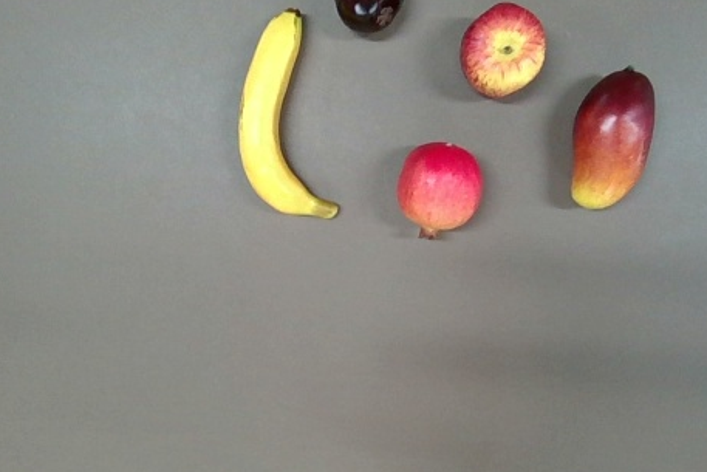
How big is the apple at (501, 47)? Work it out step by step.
Physical size ≈ 6.9 cm
Edge pixels: (474, 20), (532, 78)
Size in the image = √((532 - 474)² + (78 - 20)²) = 82 px
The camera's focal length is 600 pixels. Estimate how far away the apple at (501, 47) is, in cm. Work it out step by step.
Distance = focal length · physical size / size in the image = 600 · 6.9 / 82 = 50.5 cm
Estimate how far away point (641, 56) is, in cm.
55.1
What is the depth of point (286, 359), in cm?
63.5
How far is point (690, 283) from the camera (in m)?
0.589
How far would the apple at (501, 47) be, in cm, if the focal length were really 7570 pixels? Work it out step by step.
Distance = focal length · physical size / size in the image = 7570 · 6.9 / 82 = 637.0 cm
